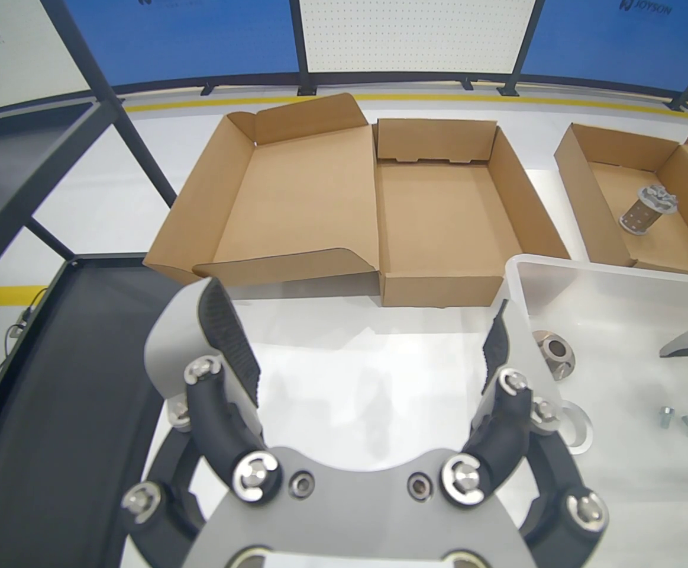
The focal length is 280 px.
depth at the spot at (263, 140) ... 47.6 cm
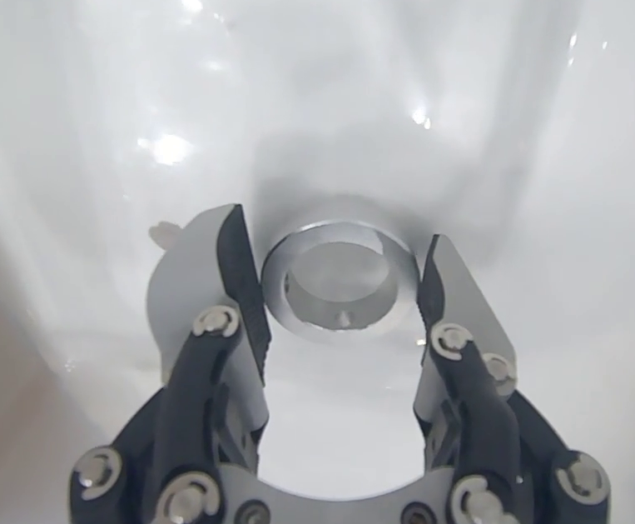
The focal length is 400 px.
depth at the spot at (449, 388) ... 8.3 cm
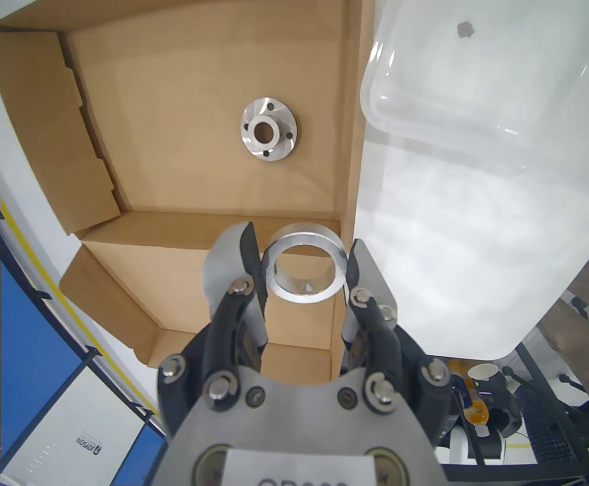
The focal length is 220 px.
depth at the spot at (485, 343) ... 33.8 cm
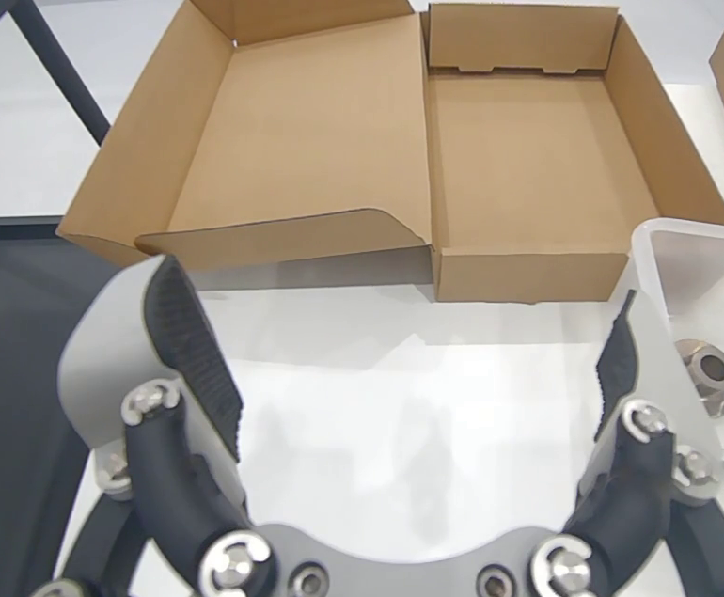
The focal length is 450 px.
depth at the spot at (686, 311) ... 32.9 cm
